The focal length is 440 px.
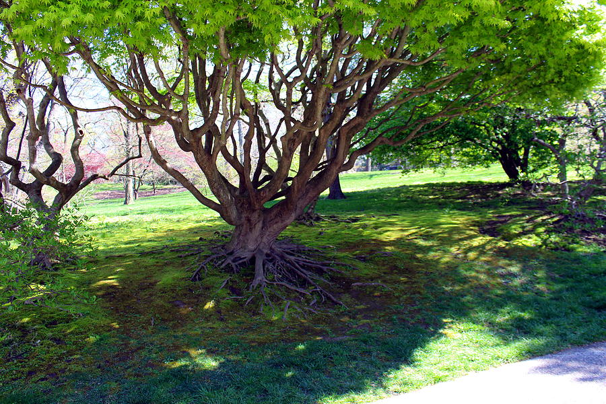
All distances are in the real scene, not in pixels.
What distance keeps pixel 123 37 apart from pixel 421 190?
17.7m

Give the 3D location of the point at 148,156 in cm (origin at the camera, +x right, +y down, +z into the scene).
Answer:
(-1009, -297, 2858)

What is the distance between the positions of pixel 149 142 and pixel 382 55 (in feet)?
13.7

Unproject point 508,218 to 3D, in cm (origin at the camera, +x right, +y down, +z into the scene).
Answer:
(602, 48, 1280)

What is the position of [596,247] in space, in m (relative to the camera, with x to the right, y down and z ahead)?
(6.84, 1.06, 10.19)

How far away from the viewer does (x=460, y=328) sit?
21.8 feet

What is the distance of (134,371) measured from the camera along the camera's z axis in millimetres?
5180

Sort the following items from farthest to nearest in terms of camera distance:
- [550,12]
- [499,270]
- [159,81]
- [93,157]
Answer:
[93,157]
[159,81]
[499,270]
[550,12]

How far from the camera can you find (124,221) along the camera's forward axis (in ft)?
56.6

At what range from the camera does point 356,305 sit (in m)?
7.50

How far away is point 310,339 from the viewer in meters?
6.22

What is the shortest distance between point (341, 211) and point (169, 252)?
27.7 feet

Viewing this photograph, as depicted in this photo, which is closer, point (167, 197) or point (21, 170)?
point (21, 170)

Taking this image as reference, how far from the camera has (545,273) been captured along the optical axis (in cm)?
896

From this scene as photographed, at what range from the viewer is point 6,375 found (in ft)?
16.5

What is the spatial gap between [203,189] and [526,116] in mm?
16776

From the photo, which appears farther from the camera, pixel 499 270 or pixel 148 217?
pixel 148 217

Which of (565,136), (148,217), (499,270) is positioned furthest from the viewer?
(148,217)

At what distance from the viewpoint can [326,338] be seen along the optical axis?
625 cm

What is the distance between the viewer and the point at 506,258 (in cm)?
975

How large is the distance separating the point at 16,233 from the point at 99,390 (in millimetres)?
2005

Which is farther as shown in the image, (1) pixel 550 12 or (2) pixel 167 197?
(2) pixel 167 197

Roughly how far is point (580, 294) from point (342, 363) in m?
5.18
